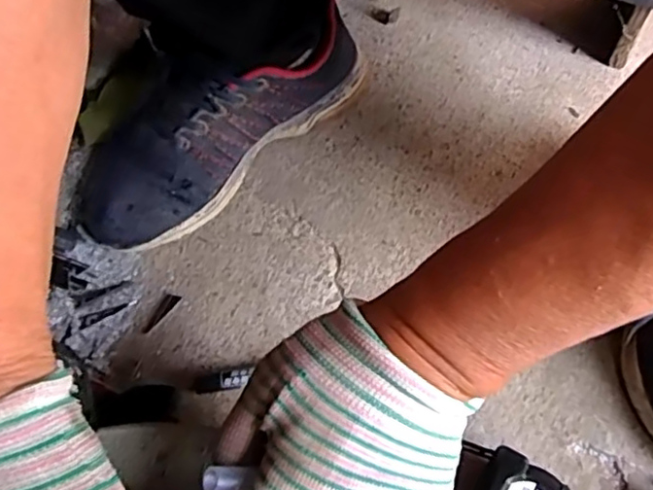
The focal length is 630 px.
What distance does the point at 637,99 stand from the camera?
23.2cm

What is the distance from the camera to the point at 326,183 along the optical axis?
0.555 metres

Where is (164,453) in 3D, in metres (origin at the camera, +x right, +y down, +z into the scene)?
(-0.090, 0.117, 0.352)

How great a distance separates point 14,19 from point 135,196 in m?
0.269

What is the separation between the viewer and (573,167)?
0.244 meters

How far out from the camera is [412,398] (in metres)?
0.279

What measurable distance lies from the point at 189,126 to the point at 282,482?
0.998ft

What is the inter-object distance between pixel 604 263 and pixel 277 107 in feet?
1.098

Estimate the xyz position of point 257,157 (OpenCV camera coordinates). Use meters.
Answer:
(-0.060, -0.075, 0.561)

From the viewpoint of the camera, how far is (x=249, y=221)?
53.4 cm

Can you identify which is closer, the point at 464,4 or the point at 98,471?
the point at 98,471

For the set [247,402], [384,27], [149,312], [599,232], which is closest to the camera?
[599,232]

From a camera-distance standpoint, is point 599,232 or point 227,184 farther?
point 227,184

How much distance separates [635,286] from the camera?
0.761ft

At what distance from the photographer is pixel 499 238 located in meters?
0.257

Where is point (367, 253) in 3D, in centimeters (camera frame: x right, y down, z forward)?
(3.5, 0.7, 52.1)

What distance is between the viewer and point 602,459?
437mm

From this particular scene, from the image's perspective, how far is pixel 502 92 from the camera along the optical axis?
1.995ft

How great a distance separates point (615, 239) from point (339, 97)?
1.238ft

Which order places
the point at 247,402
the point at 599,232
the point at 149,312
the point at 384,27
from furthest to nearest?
1. the point at 384,27
2. the point at 149,312
3. the point at 247,402
4. the point at 599,232

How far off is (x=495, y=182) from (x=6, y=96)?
0.415 metres

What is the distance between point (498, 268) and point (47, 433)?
18.2cm

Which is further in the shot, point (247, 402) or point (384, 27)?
point (384, 27)
